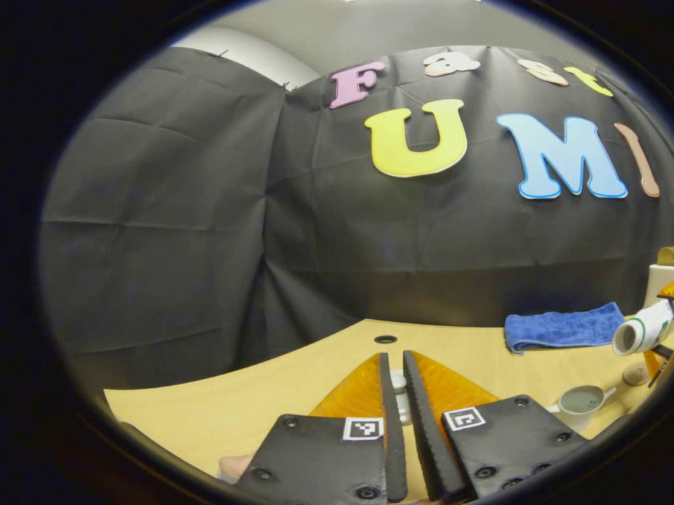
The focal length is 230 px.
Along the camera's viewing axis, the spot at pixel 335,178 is 75.8 centimetres out.
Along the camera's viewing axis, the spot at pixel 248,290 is 80.9 centimetres out.
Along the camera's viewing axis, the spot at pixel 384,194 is 66.8 centimetres out.
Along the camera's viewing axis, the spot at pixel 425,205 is 60.3 centimetres out.
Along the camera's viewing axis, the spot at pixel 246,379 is 33.8 centimetres out.
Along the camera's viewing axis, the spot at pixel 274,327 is 89.2 centimetres out.
